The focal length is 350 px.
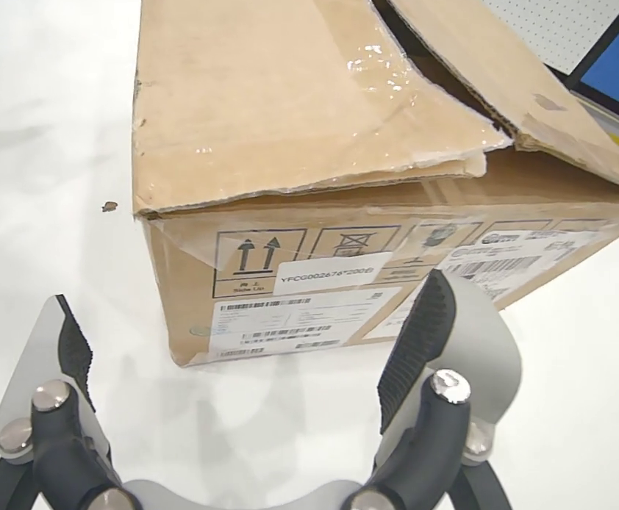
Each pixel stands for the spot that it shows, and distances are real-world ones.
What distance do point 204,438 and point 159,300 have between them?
4.02 inches

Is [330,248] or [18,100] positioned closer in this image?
[330,248]

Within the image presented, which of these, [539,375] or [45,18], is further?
[45,18]

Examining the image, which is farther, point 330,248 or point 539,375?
point 539,375

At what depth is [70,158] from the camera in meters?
0.31

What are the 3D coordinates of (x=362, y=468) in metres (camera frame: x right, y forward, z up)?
(0.032, 0.236, -0.144)

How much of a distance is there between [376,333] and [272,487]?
0.12m

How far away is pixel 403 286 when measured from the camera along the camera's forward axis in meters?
0.20

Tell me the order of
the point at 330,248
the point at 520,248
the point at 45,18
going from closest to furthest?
the point at 330,248
the point at 520,248
the point at 45,18

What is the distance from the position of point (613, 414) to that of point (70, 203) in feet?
1.61

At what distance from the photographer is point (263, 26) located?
0.520 ft

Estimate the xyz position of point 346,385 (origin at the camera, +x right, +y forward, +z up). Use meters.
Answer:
(0.023, 0.263, -0.100)

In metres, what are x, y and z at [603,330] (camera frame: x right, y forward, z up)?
(0.273, 0.362, -0.073)

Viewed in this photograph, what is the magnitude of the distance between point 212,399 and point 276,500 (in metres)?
0.07

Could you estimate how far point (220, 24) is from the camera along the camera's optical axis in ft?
0.52

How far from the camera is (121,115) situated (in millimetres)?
353

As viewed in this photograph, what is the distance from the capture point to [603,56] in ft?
6.32

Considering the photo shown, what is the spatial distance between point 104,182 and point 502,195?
1.006 ft

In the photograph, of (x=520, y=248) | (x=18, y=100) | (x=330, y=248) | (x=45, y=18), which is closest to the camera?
(x=330, y=248)

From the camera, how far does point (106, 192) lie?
0.969ft

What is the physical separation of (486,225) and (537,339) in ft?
0.75

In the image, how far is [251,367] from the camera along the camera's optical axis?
0.25 m

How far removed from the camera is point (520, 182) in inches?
6.32
